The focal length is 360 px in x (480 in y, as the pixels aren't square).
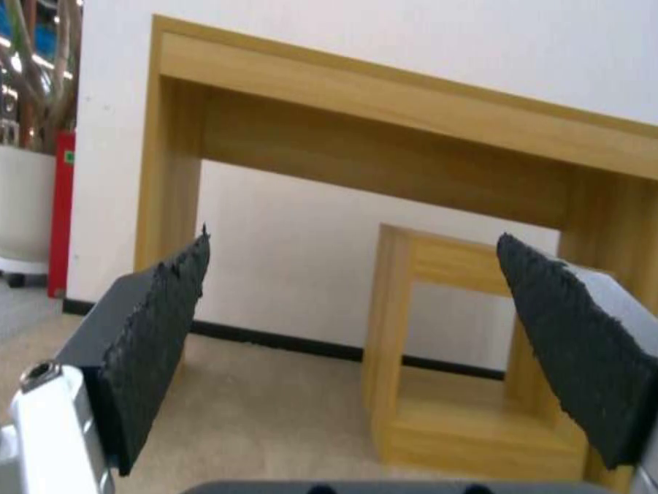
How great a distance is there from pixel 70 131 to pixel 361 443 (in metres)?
1.730

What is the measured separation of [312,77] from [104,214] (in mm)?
1037

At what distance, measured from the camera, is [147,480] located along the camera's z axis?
28.44 inches

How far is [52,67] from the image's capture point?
5.262ft

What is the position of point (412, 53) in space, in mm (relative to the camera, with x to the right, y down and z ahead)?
(331, -578, 1412)

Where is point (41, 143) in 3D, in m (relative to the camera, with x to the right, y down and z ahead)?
(-1.327, -0.358, 1.611)

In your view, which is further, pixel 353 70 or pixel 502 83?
pixel 502 83

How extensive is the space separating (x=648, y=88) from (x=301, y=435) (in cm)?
173.6

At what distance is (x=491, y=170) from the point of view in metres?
1.163

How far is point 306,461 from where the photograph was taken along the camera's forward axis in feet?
2.838

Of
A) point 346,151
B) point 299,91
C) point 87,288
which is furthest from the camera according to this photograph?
point 87,288

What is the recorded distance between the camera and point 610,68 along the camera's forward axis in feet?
4.792

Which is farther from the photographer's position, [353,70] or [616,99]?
[616,99]

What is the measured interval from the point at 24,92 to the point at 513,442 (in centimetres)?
216.8

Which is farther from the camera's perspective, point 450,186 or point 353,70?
point 450,186

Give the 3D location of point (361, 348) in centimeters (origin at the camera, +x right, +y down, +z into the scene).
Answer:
(13.3, 31.6, 147.5)

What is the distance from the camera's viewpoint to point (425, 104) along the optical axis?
852 millimetres

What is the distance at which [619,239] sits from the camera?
985 mm

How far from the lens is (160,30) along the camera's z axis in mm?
792

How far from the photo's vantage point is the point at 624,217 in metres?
0.981

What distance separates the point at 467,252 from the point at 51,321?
1439mm

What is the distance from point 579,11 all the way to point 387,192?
3.409 ft

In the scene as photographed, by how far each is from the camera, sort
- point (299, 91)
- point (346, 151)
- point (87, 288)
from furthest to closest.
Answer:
1. point (87, 288)
2. point (346, 151)
3. point (299, 91)
